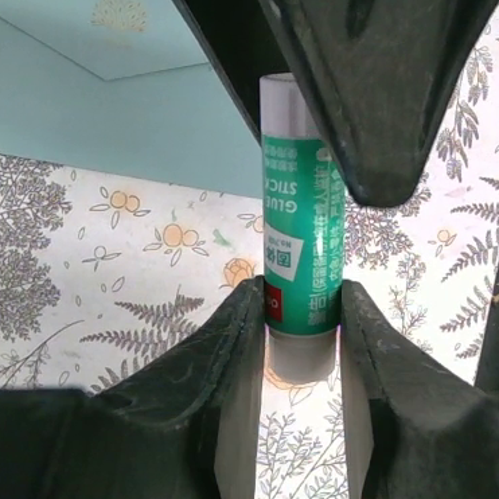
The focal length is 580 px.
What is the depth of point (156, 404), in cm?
7.1
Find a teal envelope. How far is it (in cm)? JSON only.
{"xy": [57, 73], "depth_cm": 32.5}
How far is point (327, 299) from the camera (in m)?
0.137
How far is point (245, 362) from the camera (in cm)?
10.1
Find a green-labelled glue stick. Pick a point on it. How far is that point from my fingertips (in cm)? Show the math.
Where the fingertips would meet: at (302, 294), depth ≈ 14.9 cm
Green-labelled glue stick: at (305, 194), depth ≈ 12.9 cm
Forward = object depth - fingertip depth = 12.9 - 14.9 = -2.0 cm
Right of the fingertips ≈ 0.1 cm
Down from the fingertips ≈ -2.5 cm
Straight-line distance = sqrt(forward^2 + right^2 + down^2) = sqrt((-2.0)^2 + 0.1^2 + (-2.5)^2) = 3.2 cm
